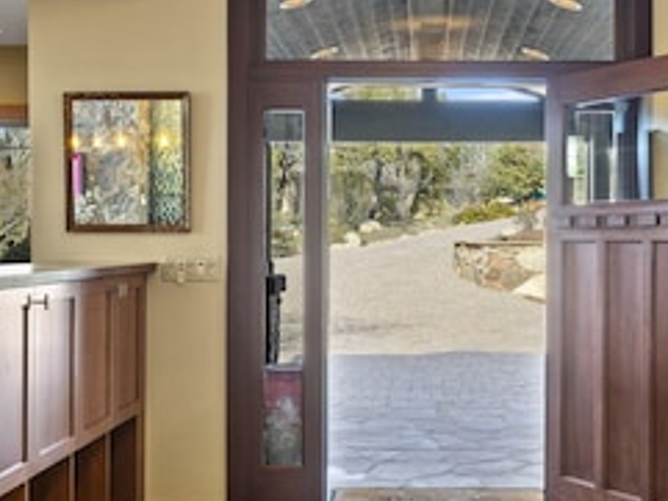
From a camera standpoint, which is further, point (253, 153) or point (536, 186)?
point (536, 186)

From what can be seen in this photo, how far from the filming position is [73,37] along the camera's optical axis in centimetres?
538

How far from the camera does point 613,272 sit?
4705 millimetres

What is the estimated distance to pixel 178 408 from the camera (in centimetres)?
529

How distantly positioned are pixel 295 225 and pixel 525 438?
2694mm

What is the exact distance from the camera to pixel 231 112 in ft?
17.3

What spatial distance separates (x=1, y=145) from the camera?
22.9ft

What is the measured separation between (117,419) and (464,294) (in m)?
9.00

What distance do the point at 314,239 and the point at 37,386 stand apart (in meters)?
1.71

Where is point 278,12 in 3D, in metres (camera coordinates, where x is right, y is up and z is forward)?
(-0.25, 1.08, 5.37)

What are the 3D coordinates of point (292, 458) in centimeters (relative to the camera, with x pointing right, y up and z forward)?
(-18, -93, 528)

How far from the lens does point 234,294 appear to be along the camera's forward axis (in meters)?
5.27

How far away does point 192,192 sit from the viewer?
5.29 m

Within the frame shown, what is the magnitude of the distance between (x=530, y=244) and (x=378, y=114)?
15.4 feet

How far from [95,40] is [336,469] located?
8.44ft

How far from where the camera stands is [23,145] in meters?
7.00

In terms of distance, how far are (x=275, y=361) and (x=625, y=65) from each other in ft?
6.59

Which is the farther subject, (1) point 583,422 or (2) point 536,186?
(2) point 536,186

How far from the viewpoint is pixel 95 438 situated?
4.60 metres

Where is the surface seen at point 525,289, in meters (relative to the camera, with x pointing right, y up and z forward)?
(2.25, -0.45, 13.61)
